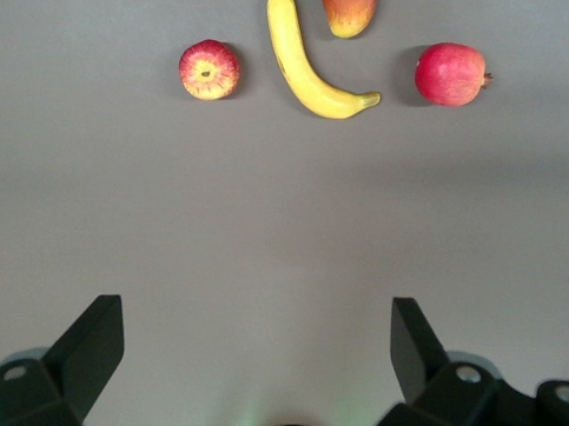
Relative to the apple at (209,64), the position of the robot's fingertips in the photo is lower.
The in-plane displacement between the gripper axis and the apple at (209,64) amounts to 8.0cm left and 12.8cm up.
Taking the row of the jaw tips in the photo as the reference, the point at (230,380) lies below it.
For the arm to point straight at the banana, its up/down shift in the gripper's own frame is 8.5cm up.
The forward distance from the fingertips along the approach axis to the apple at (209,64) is 38.4cm.
